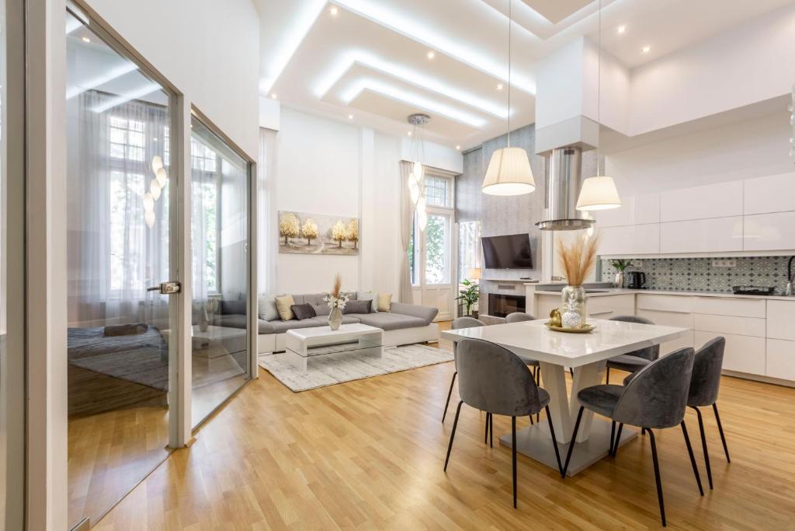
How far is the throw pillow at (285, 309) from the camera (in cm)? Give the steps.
Endpoints: (284, 294), (284, 320)
Physical size ≈ 37.6 cm
Apparent size = 320 - 294 = 26 px
Focal length ≈ 370 px
Depth = focal length * physical size / apparent size = 370 * 37.6 / 26 = 535.1 cm
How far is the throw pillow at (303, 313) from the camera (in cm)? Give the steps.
Endpoints: (291, 311), (315, 311)
Physical size ≈ 35.7 cm
Apparent size = 315 - 291 = 24 px
Depth = focal length * physical size / apparent size = 370 * 35.7 / 24 = 550.4 cm
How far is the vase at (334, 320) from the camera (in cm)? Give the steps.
Endpoints: (335, 306), (334, 330)
Physical size ≈ 29.0 cm
Apparent size = sqrt((335 - 334)^2 + (330 - 306)^2) = 24 px
Depth = focal length * physical size / apparent size = 370 * 29.0 / 24 = 447.1 cm
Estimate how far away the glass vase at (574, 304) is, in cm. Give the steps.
Endpoints: (573, 286), (573, 329)
Physical size ≈ 30.5 cm
Apparent size = 329 - 286 = 43 px
Depth = focal length * physical size / apparent size = 370 * 30.5 / 43 = 262.4 cm
